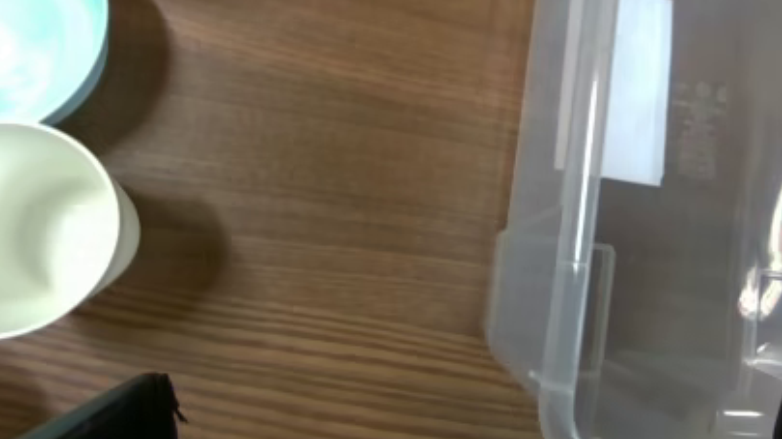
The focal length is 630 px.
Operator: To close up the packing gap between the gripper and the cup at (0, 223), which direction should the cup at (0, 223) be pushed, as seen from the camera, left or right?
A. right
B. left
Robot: A. right
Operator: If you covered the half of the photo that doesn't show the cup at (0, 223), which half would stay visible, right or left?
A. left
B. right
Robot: A. left
